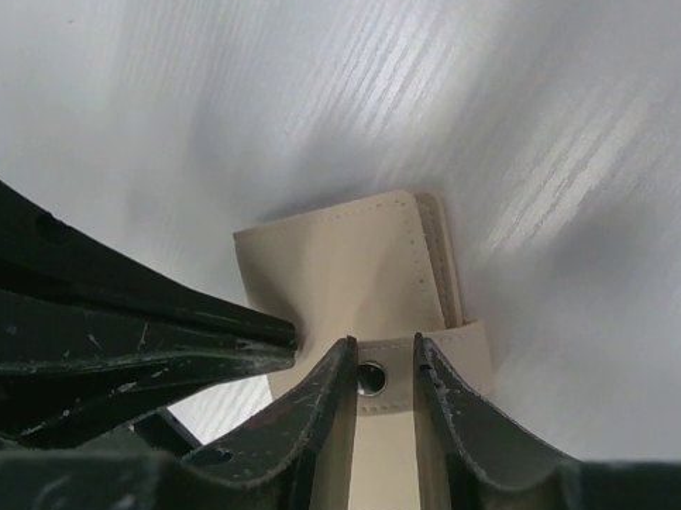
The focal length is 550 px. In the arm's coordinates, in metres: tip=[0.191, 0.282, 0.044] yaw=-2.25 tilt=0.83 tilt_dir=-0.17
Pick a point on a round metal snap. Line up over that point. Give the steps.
Round metal snap: pixel (372, 376)
Spot straight below the gripper: (415, 333)
Gap right in the picture ≈ -0.011 m
Gap up in the picture ≈ -0.014 m
Picture right, in the arm's axes = (cos(yaw), sin(yaw)) = (cos(-2.25), sin(-2.25)) = (-0.628, -0.778)
Picture up, in the arm's axes = (-sin(yaw), cos(yaw)) = (0.778, -0.628)
Move = gap right × picture right + gap up × picture up = -0.011 × (-0.628, -0.778) + (-0.014) × (0.778, -0.628) = (-0.004, 0.017) m
New position = tip + move = (0.191, 0.282) + (-0.004, 0.017) = (0.187, 0.299) m
Length of the move = √((-0.004)² + 0.017²) = 0.017 m
Already lined up (within 0.02 m)? 0.017 < 0.02, so yes
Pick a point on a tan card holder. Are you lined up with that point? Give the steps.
Tan card holder: pixel (363, 269)
Spot straight below the gripper: (415, 333)
Gap right in the picture ≈ -0.017 m
Gap up in the picture ≈ 0.018 m
Picture right, in the arm's axes = (cos(yaw), sin(yaw)) = (cos(-2.25), sin(-2.25)) = (-0.628, -0.778)
Picture up, in the arm's axes = (-sin(yaw), cos(yaw)) = (0.778, -0.628)
Move = gap right × picture right + gap up × picture up = -0.017 × (-0.628, -0.778) + 0.018 × (0.778, -0.628) = (0.025, 0.002) m
New position = tip + move = (0.191, 0.282) + (0.025, 0.002) = (0.216, 0.284) m
Length of the move = √(0.025² + 0.002²) = 0.025 m
Lined up (within 0.02 m)? 0.025 ≥ 0.02, so no
